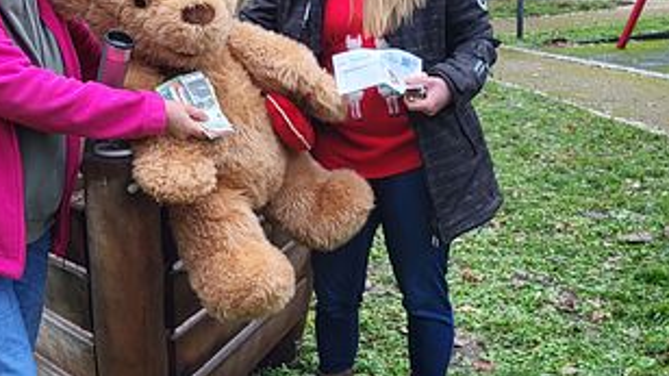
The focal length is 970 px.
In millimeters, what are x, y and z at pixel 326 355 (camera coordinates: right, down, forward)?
(-24, 531, 3066)

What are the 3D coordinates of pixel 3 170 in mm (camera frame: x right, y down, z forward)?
(-716, -38, 2096)

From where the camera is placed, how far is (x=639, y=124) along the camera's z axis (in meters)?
7.70

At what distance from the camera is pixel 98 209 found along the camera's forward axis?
2333 millimetres

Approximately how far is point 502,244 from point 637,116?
3538mm

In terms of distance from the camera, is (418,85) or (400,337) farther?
(400,337)

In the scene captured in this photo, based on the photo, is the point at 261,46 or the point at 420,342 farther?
the point at 420,342

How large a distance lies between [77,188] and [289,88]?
0.65 m

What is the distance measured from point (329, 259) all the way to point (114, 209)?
755 mm

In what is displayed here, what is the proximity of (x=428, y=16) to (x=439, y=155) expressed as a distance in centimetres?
38

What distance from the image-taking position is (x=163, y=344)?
257 cm

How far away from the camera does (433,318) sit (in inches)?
113

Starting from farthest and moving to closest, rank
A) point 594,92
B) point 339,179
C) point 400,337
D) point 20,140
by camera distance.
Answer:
point 594,92, point 400,337, point 339,179, point 20,140

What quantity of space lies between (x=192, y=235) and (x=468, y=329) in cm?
199

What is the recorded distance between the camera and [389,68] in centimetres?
247

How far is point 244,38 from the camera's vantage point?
248cm

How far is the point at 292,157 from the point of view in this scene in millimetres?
2599

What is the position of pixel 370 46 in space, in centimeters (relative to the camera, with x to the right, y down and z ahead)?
(10, -38, 257)

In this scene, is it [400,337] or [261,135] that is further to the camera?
[400,337]

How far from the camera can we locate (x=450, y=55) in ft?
8.77

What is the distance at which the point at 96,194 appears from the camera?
7.62 feet

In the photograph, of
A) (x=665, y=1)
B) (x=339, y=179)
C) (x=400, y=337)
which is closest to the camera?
(x=339, y=179)

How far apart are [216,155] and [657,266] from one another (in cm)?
302
